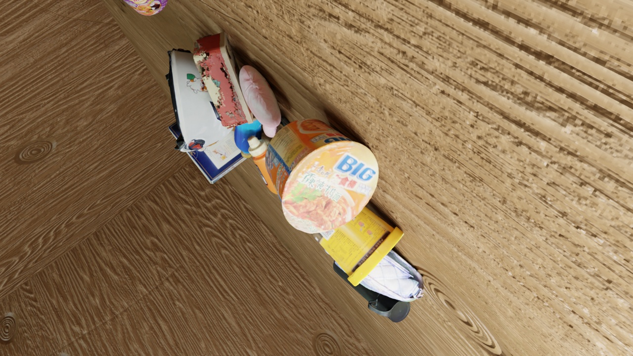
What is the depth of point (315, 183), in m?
0.61
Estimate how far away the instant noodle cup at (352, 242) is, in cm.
75.0
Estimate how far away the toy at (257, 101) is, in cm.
85.1
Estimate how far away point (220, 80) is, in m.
0.83
